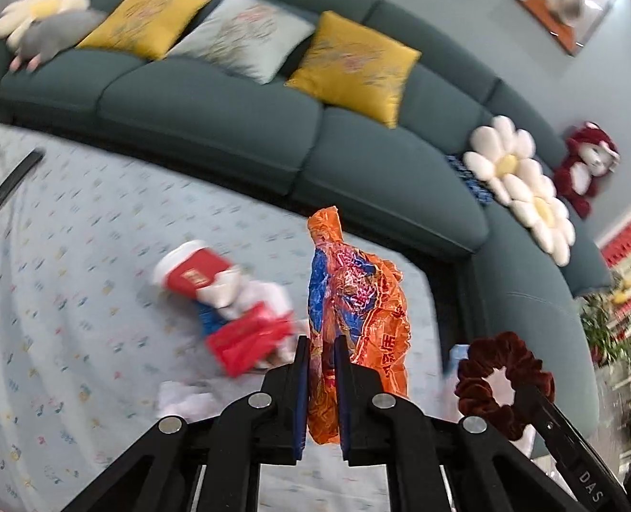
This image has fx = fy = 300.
more distant: the surface at [304, 458] or the crumpled orange snack wrapper at [355, 310]: surface at [304, 458]
further back: the surface at [568, 299] or the surface at [504, 151]: surface at [504, 151]
foreground pick, the surface at [195, 367] vs the surface at [273, 158]: surface at [195, 367]
dist the surface at [504, 151] to the surface at [217, 93] (meters): 1.311
distance from camera to the surface at [217, 93] (meters): 0.767
the crumpled orange snack wrapper at [355, 310] ↔ the surface at [514, 372] distance (meters): 0.134
depth of the surface at [514, 372] (meters): 0.159
